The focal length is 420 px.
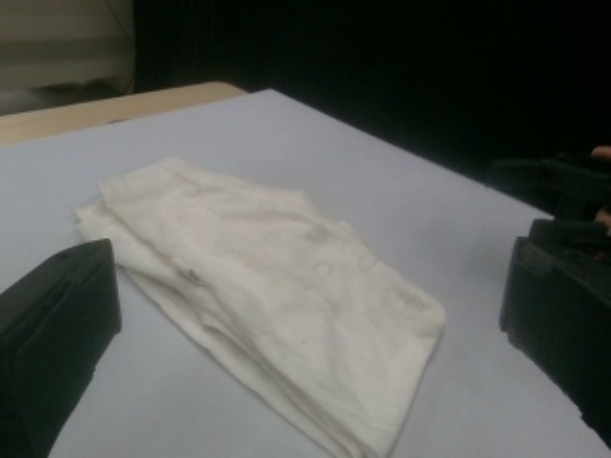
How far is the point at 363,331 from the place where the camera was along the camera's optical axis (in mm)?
271

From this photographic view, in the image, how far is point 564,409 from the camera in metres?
0.282

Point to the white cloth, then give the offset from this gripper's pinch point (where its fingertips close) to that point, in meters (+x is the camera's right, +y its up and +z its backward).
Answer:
(273, 277), offset (-0.020, -0.025, -0.162)

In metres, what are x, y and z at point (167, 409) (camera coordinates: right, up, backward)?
(-0.071, -0.092, -0.205)

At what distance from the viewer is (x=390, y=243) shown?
38.7 cm

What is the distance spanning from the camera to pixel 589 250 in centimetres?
27.5

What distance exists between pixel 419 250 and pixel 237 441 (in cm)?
24.7

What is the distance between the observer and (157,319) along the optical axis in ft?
0.813

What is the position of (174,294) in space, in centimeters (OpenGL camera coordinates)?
(-8.6, -4.3, -26.7)

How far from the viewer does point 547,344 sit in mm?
81

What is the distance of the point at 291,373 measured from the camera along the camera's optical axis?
0.235 m

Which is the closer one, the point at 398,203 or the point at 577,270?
the point at 577,270

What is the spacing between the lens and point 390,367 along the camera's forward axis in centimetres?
26.2

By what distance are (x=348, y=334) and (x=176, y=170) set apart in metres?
0.197

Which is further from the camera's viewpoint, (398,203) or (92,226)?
(398,203)

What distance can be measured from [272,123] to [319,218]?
26.2 cm

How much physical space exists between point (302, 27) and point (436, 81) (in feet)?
1.147

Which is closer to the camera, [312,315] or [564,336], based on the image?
[564,336]
